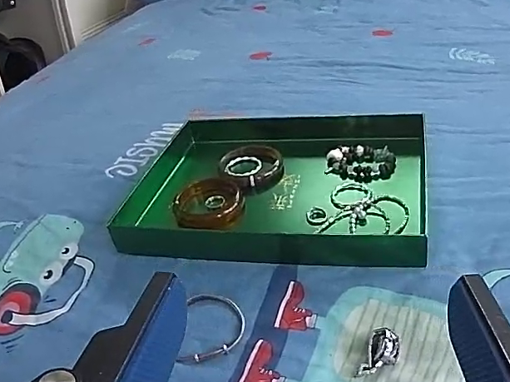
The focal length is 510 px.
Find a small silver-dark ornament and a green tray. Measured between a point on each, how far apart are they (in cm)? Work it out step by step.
Small silver-dark ornament: at (381, 349), depth ~ 34.9 cm
Green tray: at (140, 199), depth ~ 52.8 cm
Offset across the image ~ 25.4 cm
Depth offset = 52.8 - 34.9 = 17.9 cm
Straight-line distance = sqrt(offset across the image**2 + depth offset**2) = sqrt(25.4**2 + 17.9**2) = 31.1 cm
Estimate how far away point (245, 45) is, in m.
1.041
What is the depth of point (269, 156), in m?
0.598
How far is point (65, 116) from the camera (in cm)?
83.2
